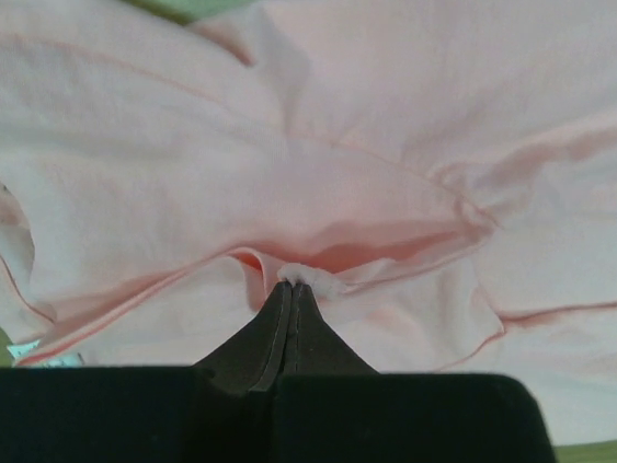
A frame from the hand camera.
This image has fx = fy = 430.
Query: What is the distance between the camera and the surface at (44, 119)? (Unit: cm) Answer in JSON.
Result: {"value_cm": 17.1}
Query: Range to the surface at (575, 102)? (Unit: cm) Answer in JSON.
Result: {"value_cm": 16.9}
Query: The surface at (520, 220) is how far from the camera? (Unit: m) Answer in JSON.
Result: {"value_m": 0.192}
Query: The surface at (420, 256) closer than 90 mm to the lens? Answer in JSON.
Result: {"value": false}
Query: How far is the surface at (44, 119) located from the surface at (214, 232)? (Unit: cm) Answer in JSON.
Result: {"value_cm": 8.1}
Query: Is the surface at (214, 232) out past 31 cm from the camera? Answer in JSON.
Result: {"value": false}
